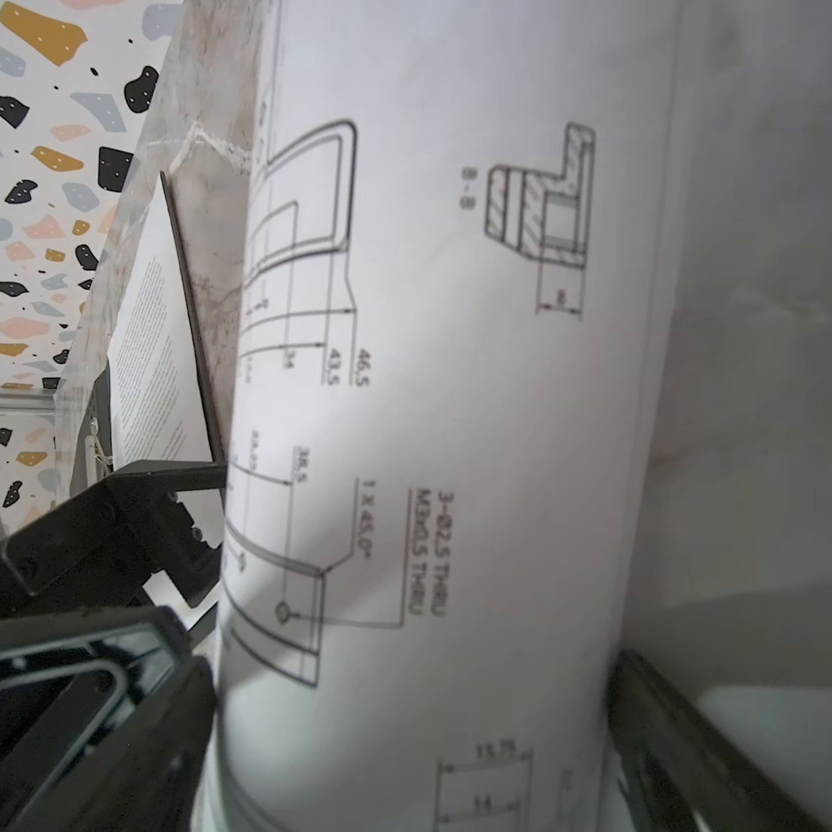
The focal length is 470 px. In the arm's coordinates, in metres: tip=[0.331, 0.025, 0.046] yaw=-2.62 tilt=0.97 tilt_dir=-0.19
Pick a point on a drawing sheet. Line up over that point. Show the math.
Drawing sheet: at (472, 143)
Where the gripper would land: (505, 636)
Gap right in the image ≈ 0.033 m, ignoring height (the point only appears left of the landing spot because of the viewpoint)
Gap up in the image ≈ 0.084 m
Image right, in the arm's axes = (cos(yaw), sin(yaw)) = (cos(-2.62), sin(-2.62)) = (-0.867, -0.498)
Image up, in the arm's axes = (-sin(yaw), cos(yaw)) = (0.498, -0.867)
Move = gap right · image right + gap up · image up = 0.033 · (-0.867, -0.498) + 0.084 · (0.498, -0.867) = (0.013, -0.089) m
Target = tip + move = (0.331, 0.025) + (0.013, -0.089) = (0.344, -0.064) m
Distance to move = √(0.013² + (-0.089)²) = 0.090 m
Lined up before moving (within 0.02 m)? 0.090 ≥ 0.02, so no
